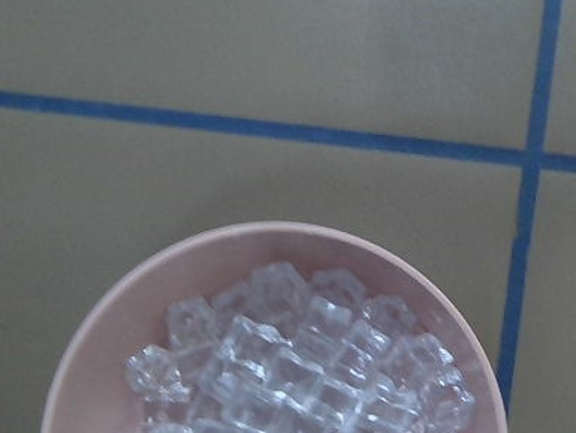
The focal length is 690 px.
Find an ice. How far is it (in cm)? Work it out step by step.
Location: (151, 370)
Edge pixels: (140, 351), (166, 400)
Size in pixels = sqrt((166 - 140)^2 + (400 - 351)^2) = 55 px
Real size: about 2.8 cm
Distance from the camera = focal length * real size / size in pixels = 690 * 2.8 / 55 = 35.1 cm
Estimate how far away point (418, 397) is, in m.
0.339
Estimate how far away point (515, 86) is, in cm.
39.7
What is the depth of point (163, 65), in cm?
40.5
